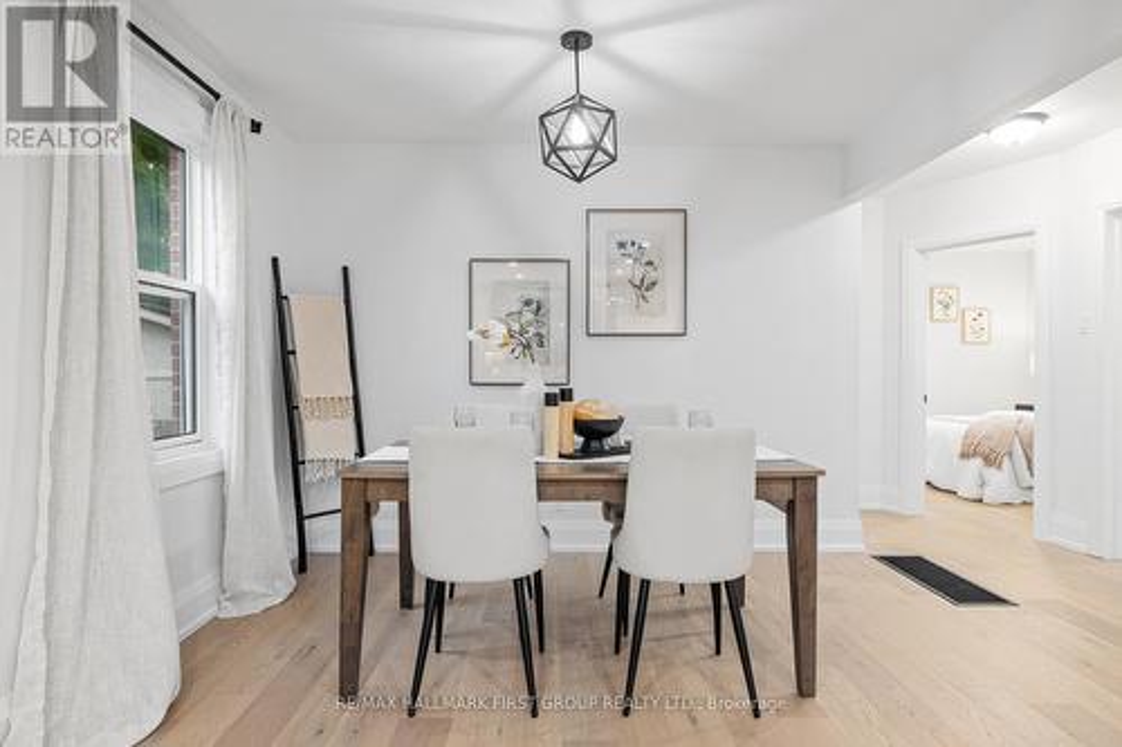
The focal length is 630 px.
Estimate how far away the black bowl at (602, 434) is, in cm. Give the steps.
Edges: (574, 422), (624, 422)
Real span ≈ 20.3 cm
Apparent span = 624 − 574 = 50 px
Depth = focal length × real span ÷ apparent span = 630 × 20.3 ÷ 50 = 255.8 cm
